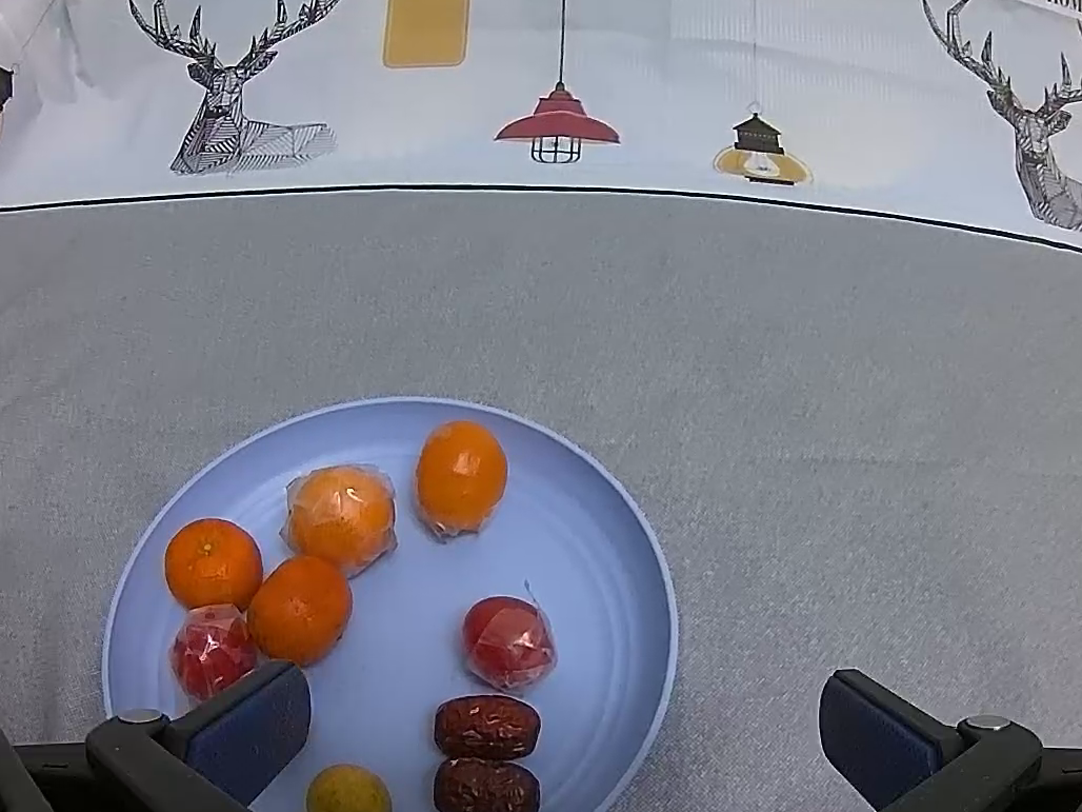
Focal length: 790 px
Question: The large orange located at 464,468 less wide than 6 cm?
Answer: yes

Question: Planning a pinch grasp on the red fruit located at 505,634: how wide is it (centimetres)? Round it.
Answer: Looks like 3 cm.

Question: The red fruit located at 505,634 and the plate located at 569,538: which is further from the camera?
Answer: Probably the plate.

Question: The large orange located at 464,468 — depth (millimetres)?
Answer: Its depth is about 286 mm.

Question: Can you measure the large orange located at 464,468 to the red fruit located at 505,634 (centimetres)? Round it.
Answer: Roughly 7 cm.

